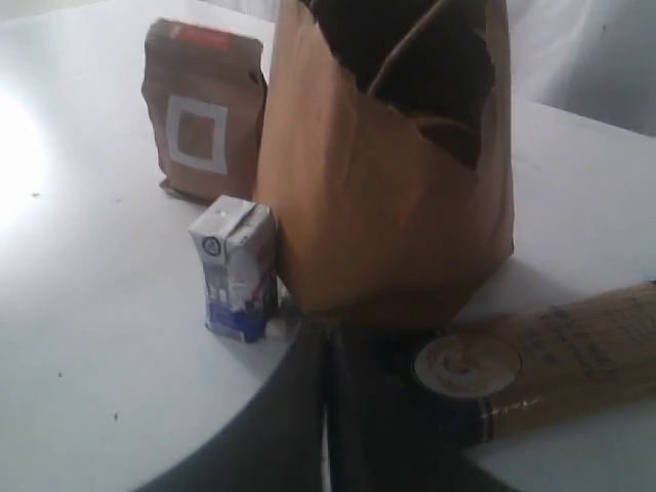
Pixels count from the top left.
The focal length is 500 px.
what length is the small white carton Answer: 0.108 meters
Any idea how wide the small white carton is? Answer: 0.052 meters
